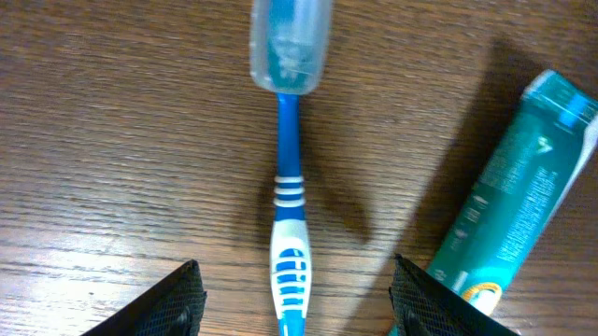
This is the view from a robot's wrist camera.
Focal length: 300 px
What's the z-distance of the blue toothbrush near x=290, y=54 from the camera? roughly 7.6 cm
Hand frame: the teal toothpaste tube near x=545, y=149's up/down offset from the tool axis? 3.9 cm up
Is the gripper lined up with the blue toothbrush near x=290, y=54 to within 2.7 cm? no
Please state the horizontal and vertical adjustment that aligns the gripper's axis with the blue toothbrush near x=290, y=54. 0.1 cm left, then 6.5 cm up
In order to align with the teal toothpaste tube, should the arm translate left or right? right
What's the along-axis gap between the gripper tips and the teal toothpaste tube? roughly 1.0 cm
